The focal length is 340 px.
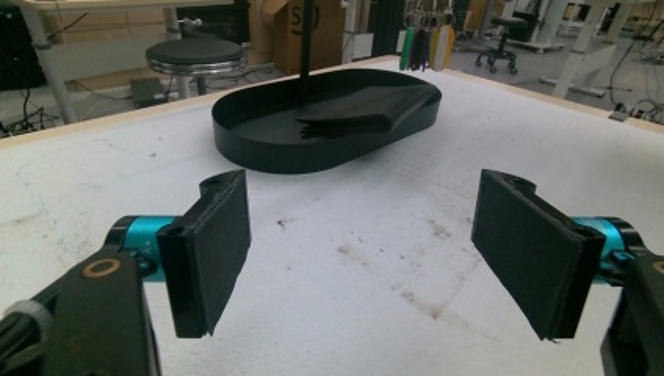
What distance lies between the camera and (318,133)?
0.31 metres

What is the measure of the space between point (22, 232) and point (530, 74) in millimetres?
3770

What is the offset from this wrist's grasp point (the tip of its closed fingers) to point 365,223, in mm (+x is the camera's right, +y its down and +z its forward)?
(15, 19, 140)

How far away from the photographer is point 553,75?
3152 millimetres

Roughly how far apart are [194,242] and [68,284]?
0.071 ft

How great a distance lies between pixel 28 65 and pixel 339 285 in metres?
2.58

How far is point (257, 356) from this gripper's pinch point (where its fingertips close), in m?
0.10

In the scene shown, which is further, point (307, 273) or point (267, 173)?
point (267, 173)

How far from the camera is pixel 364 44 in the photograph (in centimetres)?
224.8

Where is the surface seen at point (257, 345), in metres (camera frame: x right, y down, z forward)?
(-0.037, 0.079, 0.169)

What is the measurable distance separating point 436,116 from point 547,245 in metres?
0.37

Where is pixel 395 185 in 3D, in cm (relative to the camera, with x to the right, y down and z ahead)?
(5.6, -0.2, 29.9)

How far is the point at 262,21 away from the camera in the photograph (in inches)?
104.00

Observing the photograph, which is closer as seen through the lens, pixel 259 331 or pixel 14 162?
pixel 259 331

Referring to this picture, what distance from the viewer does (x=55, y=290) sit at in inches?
2.48

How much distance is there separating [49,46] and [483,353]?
180.8cm

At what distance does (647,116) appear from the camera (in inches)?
90.16

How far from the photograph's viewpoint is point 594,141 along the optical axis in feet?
1.34

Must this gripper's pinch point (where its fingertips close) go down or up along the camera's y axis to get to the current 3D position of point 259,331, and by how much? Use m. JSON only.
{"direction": "down", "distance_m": 0.067}

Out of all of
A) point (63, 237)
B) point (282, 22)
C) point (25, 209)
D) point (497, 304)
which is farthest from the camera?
point (282, 22)

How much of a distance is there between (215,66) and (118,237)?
3.594ft

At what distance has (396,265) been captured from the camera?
22.1cm

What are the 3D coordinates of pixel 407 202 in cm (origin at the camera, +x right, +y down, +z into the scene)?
(6.2, 1.2, 27.8)

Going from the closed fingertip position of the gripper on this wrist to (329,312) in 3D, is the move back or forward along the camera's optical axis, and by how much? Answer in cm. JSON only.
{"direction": "forward", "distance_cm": 7.4}

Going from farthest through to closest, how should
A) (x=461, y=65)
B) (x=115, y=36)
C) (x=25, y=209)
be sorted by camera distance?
(x=461, y=65)
(x=115, y=36)
(x=25, y=209)

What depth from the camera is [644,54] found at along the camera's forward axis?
3.33 m

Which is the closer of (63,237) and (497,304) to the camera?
(497,304)
